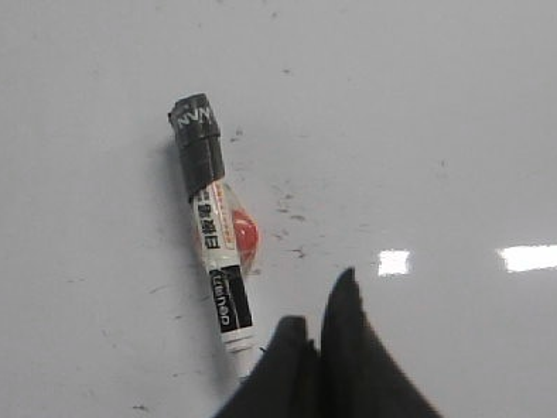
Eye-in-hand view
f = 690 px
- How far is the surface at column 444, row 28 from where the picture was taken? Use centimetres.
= 34.7
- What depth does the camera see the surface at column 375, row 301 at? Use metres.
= 0.329
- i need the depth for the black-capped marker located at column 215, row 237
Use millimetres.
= 312
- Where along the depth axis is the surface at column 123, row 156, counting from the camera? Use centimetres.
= 35.0
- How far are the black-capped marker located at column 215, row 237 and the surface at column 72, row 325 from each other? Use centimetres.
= 8.6
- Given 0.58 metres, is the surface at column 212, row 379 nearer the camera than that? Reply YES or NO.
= YES
